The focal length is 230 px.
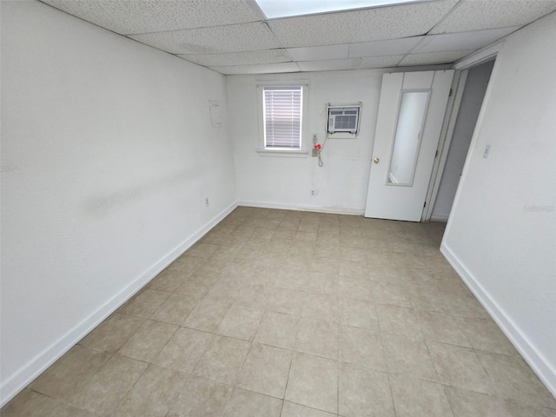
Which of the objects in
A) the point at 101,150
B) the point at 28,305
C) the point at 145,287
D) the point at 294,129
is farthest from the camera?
the point at 294,129

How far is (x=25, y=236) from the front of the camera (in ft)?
4.26

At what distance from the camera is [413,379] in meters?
1.39

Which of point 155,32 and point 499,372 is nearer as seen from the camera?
point 499,372

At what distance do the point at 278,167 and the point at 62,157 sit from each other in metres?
2.73

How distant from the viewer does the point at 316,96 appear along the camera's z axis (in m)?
3.26

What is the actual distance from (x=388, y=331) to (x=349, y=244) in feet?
4.10

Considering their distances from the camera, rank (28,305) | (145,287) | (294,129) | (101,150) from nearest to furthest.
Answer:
(28,305), (101,150), (145,287), (294,129)

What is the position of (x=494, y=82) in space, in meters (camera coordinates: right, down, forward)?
(1.93, -1.13, 2.02)

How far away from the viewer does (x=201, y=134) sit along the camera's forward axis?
2.90 meters

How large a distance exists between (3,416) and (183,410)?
0.95m

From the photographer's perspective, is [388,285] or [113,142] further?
[388,285]

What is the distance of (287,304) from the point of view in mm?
1965

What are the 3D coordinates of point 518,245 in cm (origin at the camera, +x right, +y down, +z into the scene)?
(173, 27, 163)

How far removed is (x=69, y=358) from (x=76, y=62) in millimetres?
1965

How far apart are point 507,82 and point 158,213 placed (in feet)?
10.9

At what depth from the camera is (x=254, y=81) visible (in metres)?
3.39

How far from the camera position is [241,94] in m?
3.49

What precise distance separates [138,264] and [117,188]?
75 cm

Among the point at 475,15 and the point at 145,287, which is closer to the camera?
the point at 475,15

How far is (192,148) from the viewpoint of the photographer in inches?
108

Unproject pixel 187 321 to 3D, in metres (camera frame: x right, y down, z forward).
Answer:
(-0.72, 0.90, 1.81)

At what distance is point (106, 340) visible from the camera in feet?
5.42
